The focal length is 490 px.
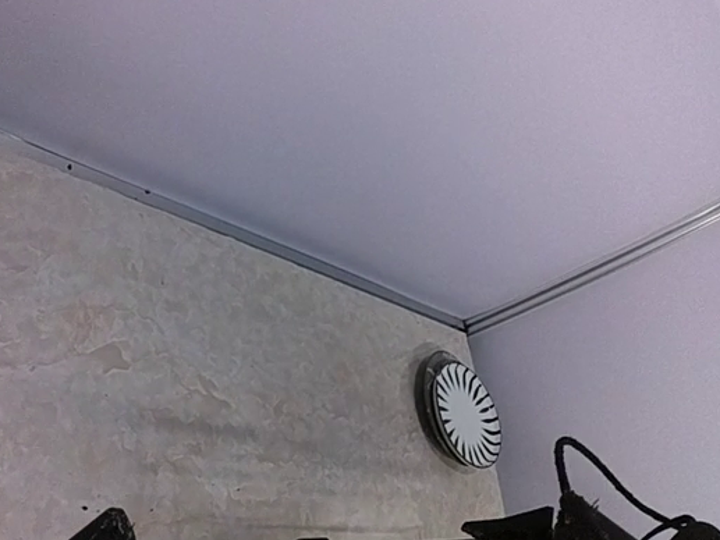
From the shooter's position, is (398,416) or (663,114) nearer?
(663,114)

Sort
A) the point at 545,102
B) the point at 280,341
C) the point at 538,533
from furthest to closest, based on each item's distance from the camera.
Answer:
the point at 280,341 → the point at 545,102 → the point at 538,533

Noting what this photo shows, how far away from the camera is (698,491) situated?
701 mm

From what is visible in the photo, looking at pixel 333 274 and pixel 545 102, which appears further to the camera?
pixel 333 274

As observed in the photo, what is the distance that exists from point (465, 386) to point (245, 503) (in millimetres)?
538

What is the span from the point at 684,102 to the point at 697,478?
0.660 meters

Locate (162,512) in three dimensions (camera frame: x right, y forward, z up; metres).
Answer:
(-0.176, 0.378, -0.216)

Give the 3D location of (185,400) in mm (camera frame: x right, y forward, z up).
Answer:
(-172, 455, -128)

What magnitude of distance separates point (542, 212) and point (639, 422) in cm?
46.8

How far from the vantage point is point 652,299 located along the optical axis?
34.75 inches

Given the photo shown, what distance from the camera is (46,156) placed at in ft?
1.460

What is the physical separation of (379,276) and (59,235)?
21.41 inches

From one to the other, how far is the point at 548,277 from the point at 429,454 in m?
0.455

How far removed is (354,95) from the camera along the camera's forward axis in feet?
1.618

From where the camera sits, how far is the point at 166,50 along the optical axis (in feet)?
1.302

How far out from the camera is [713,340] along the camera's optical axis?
77.3 centimetres

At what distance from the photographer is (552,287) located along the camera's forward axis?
1.014 m

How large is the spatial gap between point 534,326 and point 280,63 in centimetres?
82.1

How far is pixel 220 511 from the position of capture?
0.425m

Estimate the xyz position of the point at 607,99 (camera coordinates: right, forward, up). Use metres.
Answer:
(0.311, 0.540, 0.215)

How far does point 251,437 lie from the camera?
49.7 centimetres

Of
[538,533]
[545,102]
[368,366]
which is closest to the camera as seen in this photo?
[538,533]
